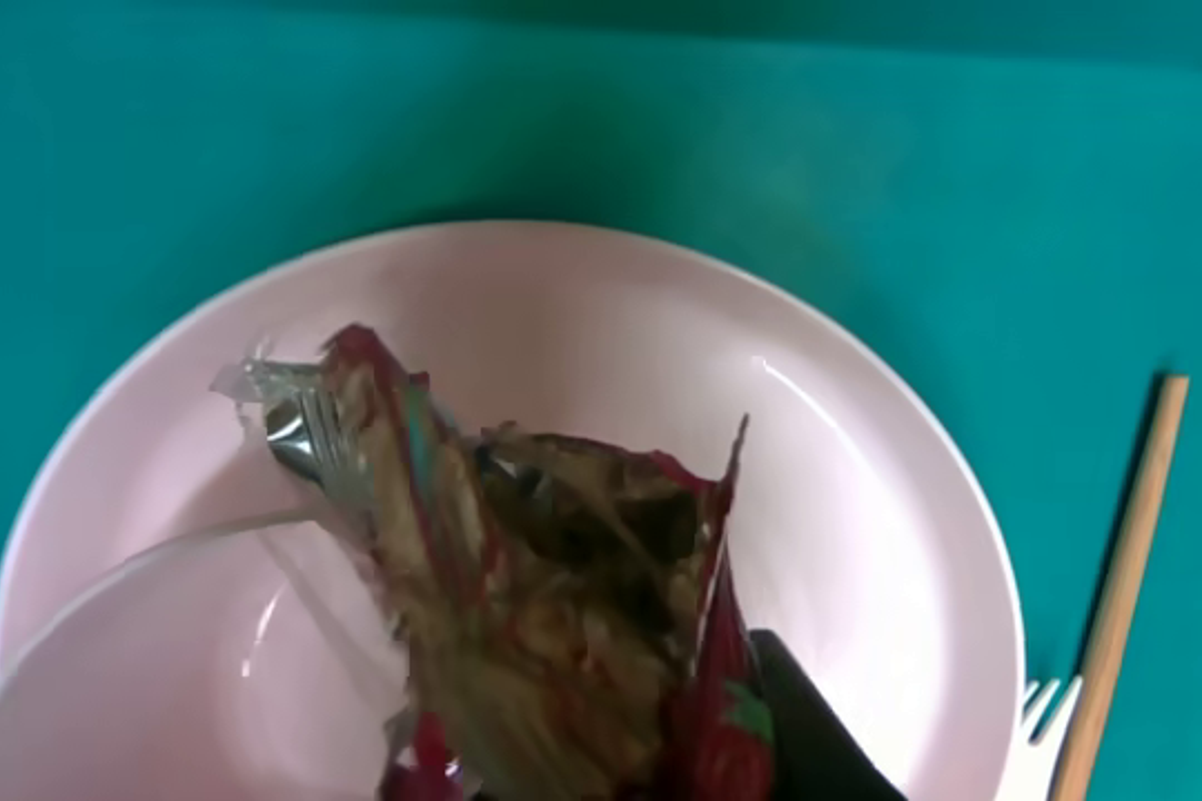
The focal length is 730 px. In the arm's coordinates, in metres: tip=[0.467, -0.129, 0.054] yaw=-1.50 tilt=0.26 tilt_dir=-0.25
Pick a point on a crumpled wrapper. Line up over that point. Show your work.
Crumpled wrapper: pixel (542, 581)
Spot straight below the gripper: (670, 513)
Offset right in the picture ~ -0.017 m
Offset up in the picture ~ 0.019 m, ignoring height (the point only appears below the landing spot because of the viewpoint)
Picture right, in the arm's axes = (cos(yaw), sin(yaw)) = (cos(-1.50), sin(-1.50)) = (0.071, -0.997)
Picture up, in the arm's axes = (-sin(yaw), cos(yaw)) = (0.997, 0.071)
Move = offset right * picture right + offset up * picture up = -0.017 * (0.071, -0.997) + 0.019 * (0.997, 0.071) = (0.018, 0.018) m
Goal = tip + move = (0.467, -0.129) + (0.018, 0.018) = (0.485, -0.111) m
Distance to move = sqrt(0.018**2 + 0.018**2) = 0.025 m
Lined up already (within 0.02 m)? 0.025 >= 0.02, so no
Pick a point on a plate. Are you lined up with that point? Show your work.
Plate: pixel (873, 512)
Spot straight below the gripper: (670, 513)
Offset right in the picture ~ 0.037 m
Offset up in the picture ~ 0.004 m
Picture right, in the arm's axes = (cos(yaw), sin(yaw)) = (cos(-1.50), sin(-1.50)) = (0.071, -0.997)
Picture up, in the arm's axes = (-sin(yaw), cos(yaw)) = (0.997, 0.071)
Move = offset right * picture right + offset up * picture up = 0.037 * (0.071, -0.997) + 0.004 * (0.997, 0.071) = (0.007, -0.037) m
Goal = tip + move = (0.467, -0.129) + (0.007, -0.037) = (0.474, -0.166) m
Distance to move = sqrt(0.007**2 + (-0.037)**2) = 0.038 m
Lined up (within 0.02 m)? 0.038 >= 0.02, so no
